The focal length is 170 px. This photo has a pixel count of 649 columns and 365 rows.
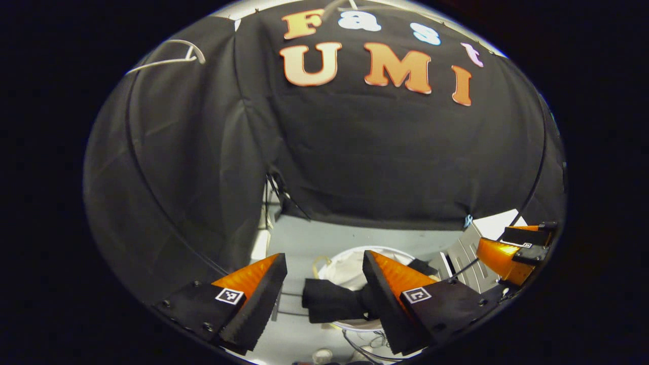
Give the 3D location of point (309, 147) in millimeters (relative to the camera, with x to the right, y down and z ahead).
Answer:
(-89, -241, 907)

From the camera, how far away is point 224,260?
63.6 centimetres

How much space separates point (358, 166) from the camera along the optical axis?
36.63 inches

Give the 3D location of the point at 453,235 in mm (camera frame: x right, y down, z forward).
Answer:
(1194, 535, 1085)

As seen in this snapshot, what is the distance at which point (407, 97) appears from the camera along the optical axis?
61.5cm

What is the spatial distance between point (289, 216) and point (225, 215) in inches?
23.19

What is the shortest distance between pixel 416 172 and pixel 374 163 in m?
0.270

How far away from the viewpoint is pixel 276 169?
980 millimetres

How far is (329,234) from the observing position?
3.622 ft

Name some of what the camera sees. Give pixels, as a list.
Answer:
- white hanger (167, 56)
- white laundry hamper (350, 263)

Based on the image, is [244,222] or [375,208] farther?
[375,208]

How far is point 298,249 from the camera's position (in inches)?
38.05

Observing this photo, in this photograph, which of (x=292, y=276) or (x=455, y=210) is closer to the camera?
(x=292, y=276)

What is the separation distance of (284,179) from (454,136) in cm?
111.1

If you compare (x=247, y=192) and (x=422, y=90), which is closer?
(x=422, y=90)

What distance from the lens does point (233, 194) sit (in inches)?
29.13

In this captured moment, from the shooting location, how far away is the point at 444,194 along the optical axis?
35.66 inches

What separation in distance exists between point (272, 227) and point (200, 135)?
0.840 m
